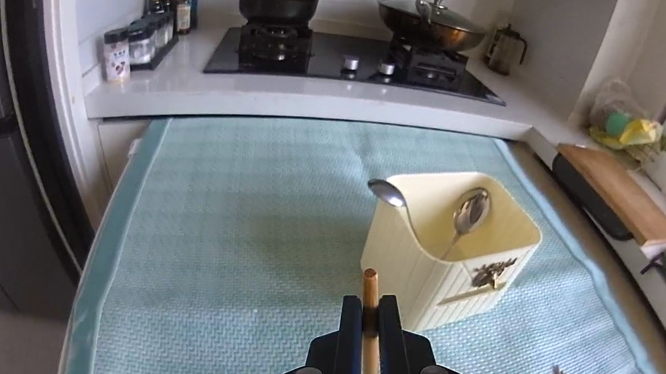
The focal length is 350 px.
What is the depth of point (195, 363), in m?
0.302
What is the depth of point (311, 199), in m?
0.523
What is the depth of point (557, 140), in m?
0.788
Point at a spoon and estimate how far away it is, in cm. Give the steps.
Pixel: (471, 211)
Opposite edges: (450, 251), (484, 189)
Size in the image = √((484 - 450)² + (251 - 189)²) = 71 px
Actual size ≈ 9.1 cm
Distance = focal length × actual size / size in the image = 350 × 9.1 / 71 = 44.9 cm
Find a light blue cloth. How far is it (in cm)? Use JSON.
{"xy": [228, 249], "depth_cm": 42.0}
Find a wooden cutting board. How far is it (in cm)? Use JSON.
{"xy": [648, 223], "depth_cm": 55.7}
